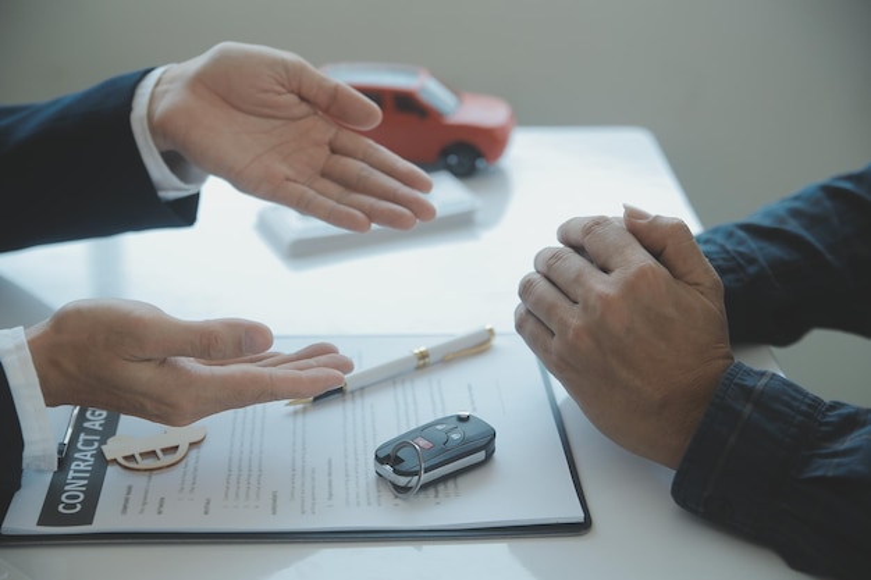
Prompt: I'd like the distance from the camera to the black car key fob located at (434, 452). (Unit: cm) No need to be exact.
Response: 73 cm.

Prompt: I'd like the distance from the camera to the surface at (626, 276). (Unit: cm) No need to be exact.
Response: 76 cm.

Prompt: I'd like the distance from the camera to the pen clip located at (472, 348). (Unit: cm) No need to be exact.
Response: 84 cm.

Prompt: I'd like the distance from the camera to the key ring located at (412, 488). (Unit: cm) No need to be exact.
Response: 72 cm.

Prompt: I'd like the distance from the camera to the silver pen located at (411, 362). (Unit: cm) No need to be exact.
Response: 82 cm.

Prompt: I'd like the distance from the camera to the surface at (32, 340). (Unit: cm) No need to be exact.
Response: 72 cm.

